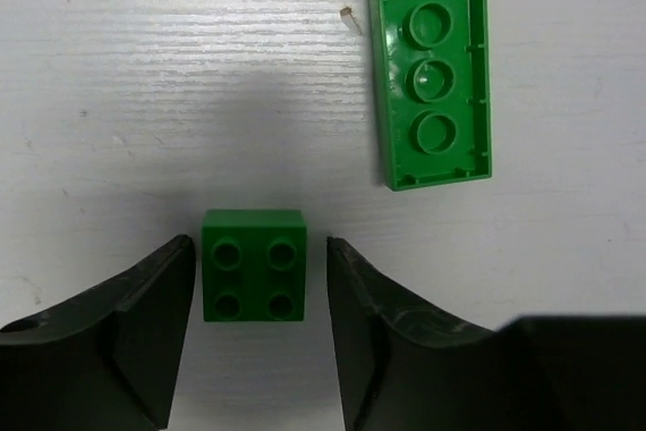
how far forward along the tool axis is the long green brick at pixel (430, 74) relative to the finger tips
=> roughly 3.4 cm
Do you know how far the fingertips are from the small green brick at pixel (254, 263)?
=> roughly 1.7 cm
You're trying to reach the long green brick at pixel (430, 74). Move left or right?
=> right
